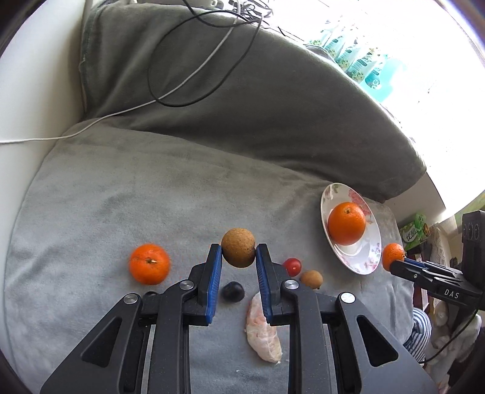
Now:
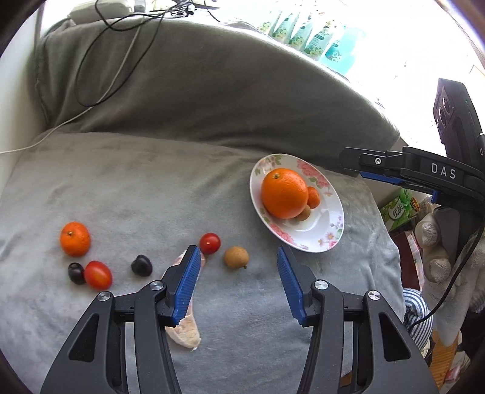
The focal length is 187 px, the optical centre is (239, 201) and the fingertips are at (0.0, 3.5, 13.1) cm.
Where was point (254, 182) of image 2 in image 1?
[323, 210]
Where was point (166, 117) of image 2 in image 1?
[237, 130]
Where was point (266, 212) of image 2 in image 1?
[331, 239]
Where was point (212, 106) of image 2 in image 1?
[285, 128]
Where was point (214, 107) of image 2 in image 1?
[286, 130]
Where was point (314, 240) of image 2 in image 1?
[361, 264]
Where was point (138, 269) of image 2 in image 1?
[230, 296]
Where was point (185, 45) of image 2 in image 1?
[278, 63]
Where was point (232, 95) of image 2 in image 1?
[307, 122]
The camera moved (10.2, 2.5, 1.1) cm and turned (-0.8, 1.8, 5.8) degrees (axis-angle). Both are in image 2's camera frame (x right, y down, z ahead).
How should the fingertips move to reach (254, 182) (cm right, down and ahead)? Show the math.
Match in image 1: (323, 210)
Lens distortion: too large to triangulate
Depth by eye ~ 26.3 cm
Right of the camera = (x - centre x) * depth / focal length = (254 - 239) * 26.3 / 187 = 2.1 cm
Down from the camera = (y - centre y) * depth / focal length = (182 - 201) * 26.3 / 187 = -2.7 cm
Offset = (right, down, depth) - fingertips = (2.1, -2.7, 26.3) - (0.0, 3.5, 13.1) = (2.1, -6.2, 13.2) cm
Would closing now pinch that exact spot? no
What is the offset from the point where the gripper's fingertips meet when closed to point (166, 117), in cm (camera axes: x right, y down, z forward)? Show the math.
Match in image 1: (237, 130)
Lens distortion: too large to triangulate
Depth by eye ~ 28.1 cm
Right of the camera ~ -12.6 cm
Down from the camera ~ -14.5 cm
Offset = (right, down, depth) - fingertips = (-12.6, -14.5, 28.1) - (0.0, 3.5, 13.1) = (-12.6, -18.0, 15.0) cm
Would closing now pinch that exact spot? no
